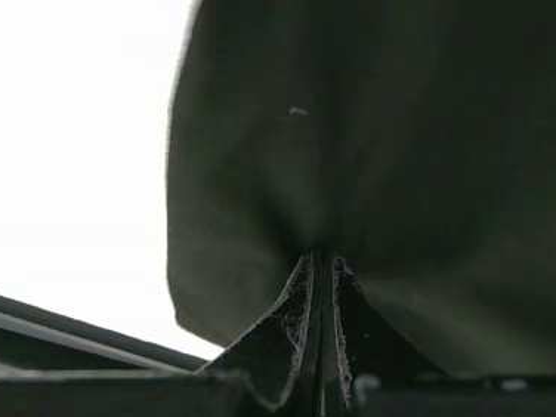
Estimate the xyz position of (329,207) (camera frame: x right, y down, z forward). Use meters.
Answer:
(0.013, 0.000, 0.142)

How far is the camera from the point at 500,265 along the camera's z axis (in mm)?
141

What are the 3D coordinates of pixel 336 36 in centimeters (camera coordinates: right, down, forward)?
(1.2, -3.6, 12.0)

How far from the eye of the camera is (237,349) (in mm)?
90

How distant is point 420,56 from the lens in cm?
11.8

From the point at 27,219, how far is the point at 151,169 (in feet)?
0.167

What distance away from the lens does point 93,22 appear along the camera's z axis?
0.442 feet

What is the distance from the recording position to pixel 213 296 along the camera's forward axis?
176 mm

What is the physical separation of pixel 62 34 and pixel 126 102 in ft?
0.068

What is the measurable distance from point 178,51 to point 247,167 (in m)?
0.032

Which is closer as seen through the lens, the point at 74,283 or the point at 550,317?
the point at 550,317

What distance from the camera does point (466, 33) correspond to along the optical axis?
0.113 m

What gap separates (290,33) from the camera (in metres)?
0.122

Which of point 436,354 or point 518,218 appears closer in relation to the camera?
point 518,218

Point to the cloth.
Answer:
(496, 99)

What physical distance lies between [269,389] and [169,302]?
12.1 centimetres

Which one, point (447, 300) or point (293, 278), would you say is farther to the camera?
point (447, 300)

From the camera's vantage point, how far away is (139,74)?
14.0 centimetres
